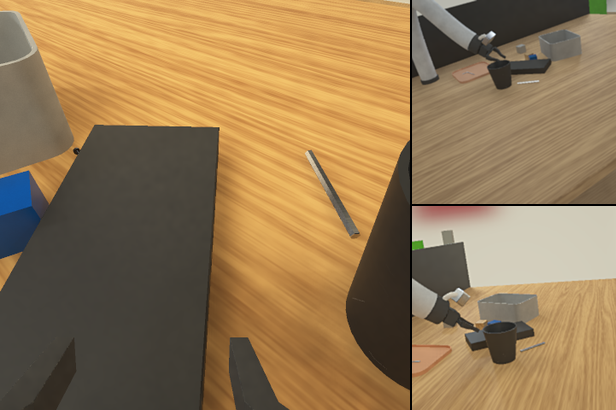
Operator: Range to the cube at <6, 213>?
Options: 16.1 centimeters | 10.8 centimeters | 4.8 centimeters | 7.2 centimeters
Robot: 16.1 centimeters
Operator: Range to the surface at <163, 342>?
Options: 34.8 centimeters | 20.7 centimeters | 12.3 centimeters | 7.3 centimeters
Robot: 12.3 centimeters
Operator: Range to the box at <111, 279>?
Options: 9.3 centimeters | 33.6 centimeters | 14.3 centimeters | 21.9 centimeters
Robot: 14.3 centimeters
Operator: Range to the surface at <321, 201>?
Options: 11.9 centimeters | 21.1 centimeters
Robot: 21.1 centimeters
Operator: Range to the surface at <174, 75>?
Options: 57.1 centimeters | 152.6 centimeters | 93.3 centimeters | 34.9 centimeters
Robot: 34.9 centimeters
